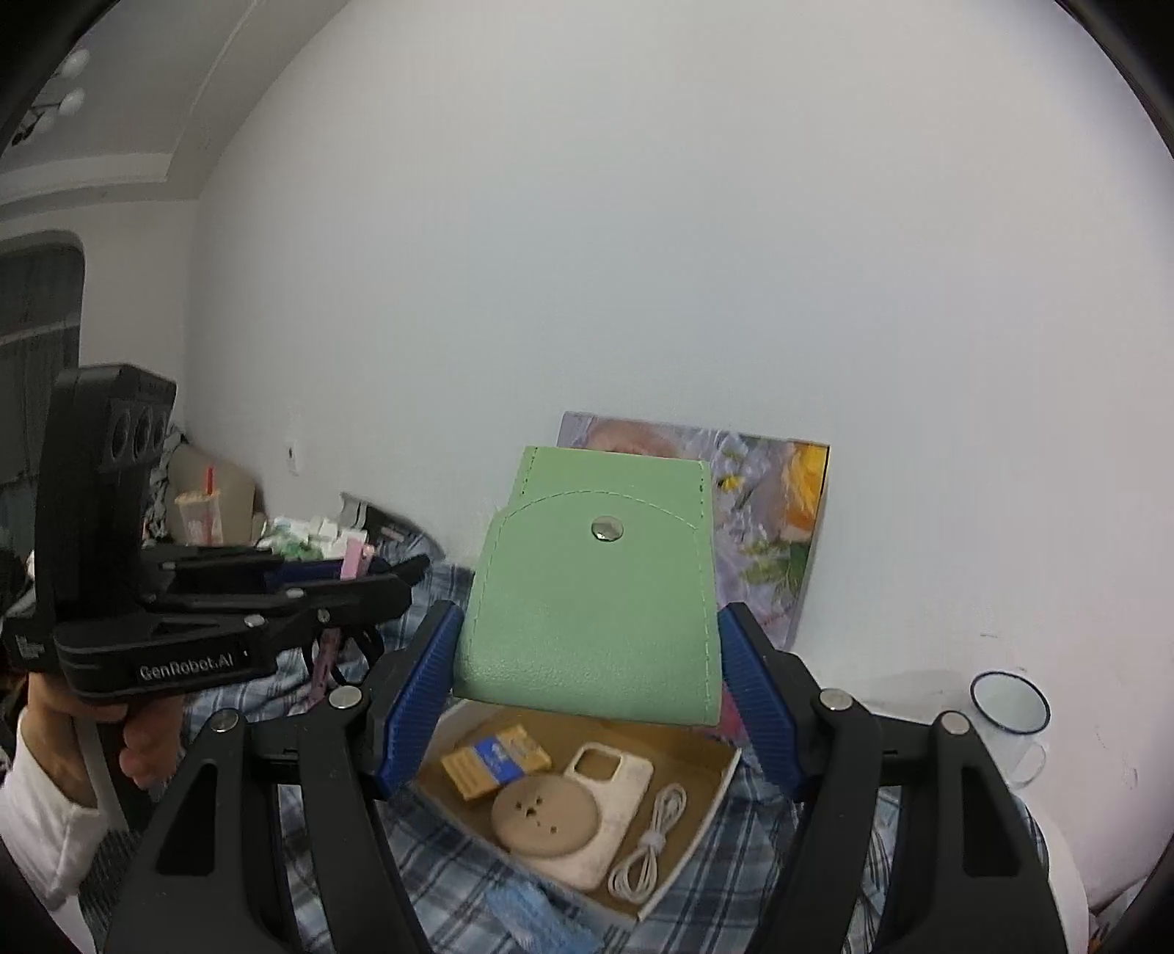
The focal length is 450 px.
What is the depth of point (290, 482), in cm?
101.9
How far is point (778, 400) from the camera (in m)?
0.427
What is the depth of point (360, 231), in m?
0.707
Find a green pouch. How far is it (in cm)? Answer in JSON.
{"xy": [580, 624], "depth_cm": 11.5}
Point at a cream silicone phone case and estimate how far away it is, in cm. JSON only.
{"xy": [580, 869], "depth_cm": 24.4}
